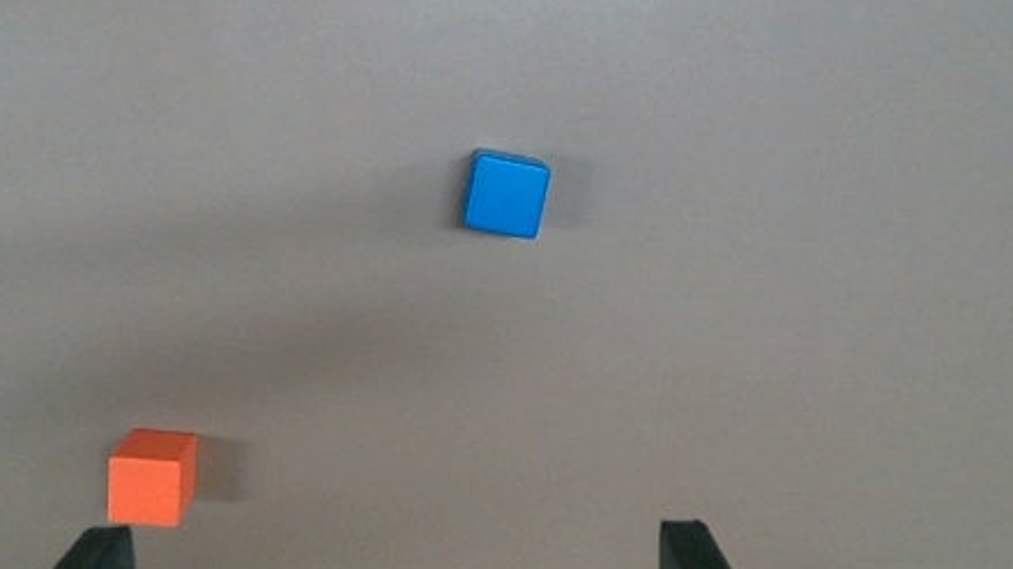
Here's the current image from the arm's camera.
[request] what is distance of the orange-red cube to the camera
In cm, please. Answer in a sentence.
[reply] The camera is separated from the orange-red cube by 62.1 centimeters.
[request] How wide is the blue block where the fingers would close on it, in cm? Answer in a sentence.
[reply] From the image, the width of the blue block is estimated at 5.1 centimeters.
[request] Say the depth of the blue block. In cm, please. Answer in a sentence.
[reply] Judging by eye, the blue block is 59.4 centimeters from the camera.
